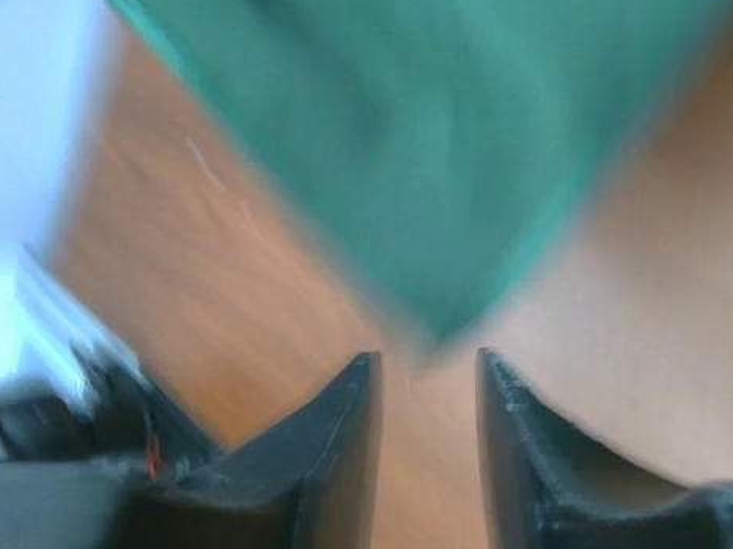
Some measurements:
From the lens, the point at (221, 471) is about 8.0 centimetres away.
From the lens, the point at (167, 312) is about 64.0 centimetres away.
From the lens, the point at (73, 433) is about 53.0 centimetres away.
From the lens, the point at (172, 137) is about 64.2 centimetres away.
